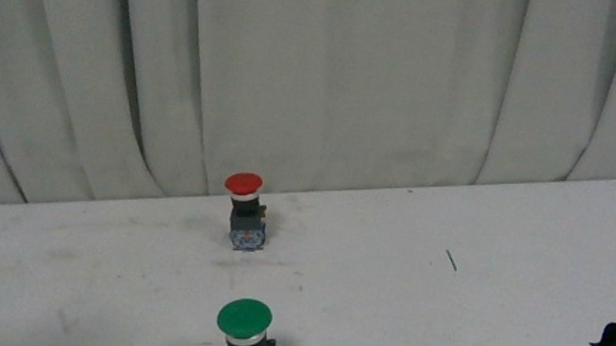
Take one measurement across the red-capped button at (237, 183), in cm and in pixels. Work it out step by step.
Actual size ≈ 3.6 cm
Endpoints: (225, 183), (261, 183)
Size in pixels = 261 − 225 = 36 px
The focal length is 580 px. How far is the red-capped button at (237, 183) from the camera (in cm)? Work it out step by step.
Depth = focal length × actual size ÷ size in pixels = 580 × 3.6 ÷ 36 = 58.0 cm
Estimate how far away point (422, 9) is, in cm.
57.9
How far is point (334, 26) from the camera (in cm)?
58.5
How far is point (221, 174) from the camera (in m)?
0.690
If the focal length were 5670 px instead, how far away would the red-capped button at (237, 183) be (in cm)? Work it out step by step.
Depth = focal length × actual size ÷ size in pixels = 5670 × 3.6 ÷ 36 = 567.0 cm
